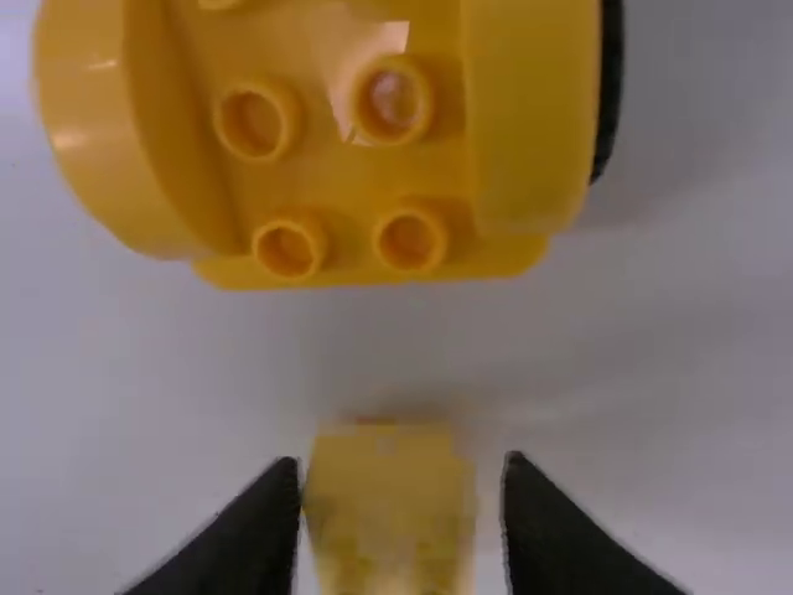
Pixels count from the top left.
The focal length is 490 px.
1. The small yellow block located at (390, 508) — depth?
8.3 cm
2. State the lateral offset of the small yellow block located at (390, 508) with respect to the gripper tips.
0.2 cm left
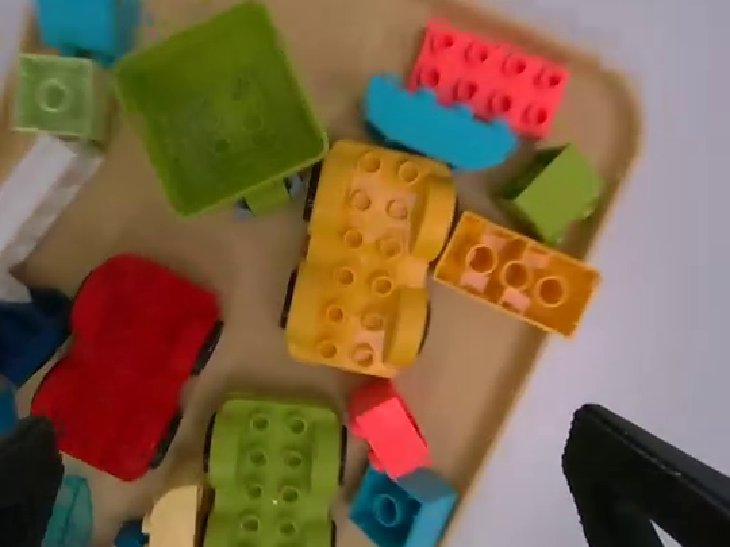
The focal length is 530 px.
3. The tan tray located at (473, 378) — depth?
25.1 cm
4. State the lateral offset of the tan tray located at (473, 378) with respect to the gripper tips.
7.8 cm right
